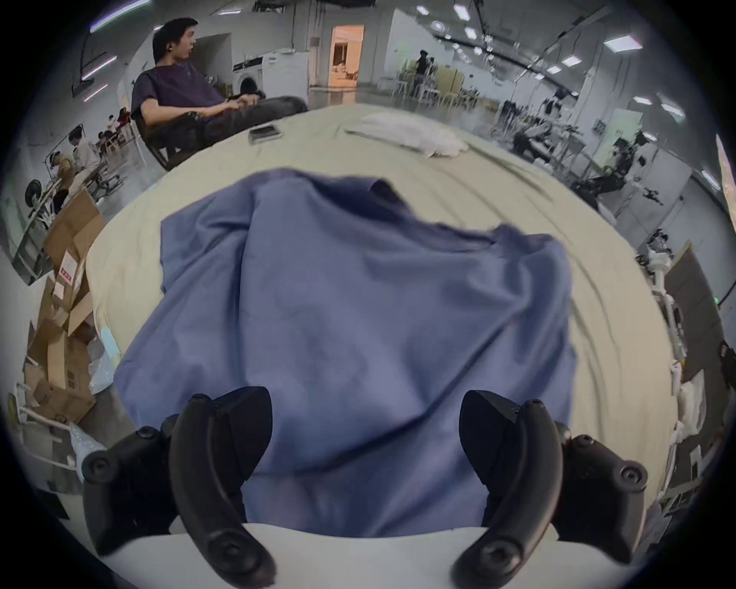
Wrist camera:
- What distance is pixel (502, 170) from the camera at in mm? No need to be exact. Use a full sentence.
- Pixel (502, 170) lies at roughly 425 millimeters from the camera.
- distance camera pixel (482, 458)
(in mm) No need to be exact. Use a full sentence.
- Measured from the camera, pixel (482, 458) is 63 millimeters away.
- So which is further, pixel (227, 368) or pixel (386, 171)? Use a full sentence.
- Of pixel (227, 368) and pixel (386, 171), the one with the larger depth is pixel (386, 171).
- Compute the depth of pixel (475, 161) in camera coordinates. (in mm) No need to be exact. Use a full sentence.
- Pixel (475, 161) is at a depth of 416 millimeters.
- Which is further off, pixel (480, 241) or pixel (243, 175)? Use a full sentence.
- Depth comparison of pixel (480, 241) and pixel (243, 175): the farther is pixel (243, 175).
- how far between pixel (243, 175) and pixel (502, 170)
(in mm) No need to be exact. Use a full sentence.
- Measured in 3D, the distance from pixel (243, 175) to pixel (502, 170) is 576 millimeters.
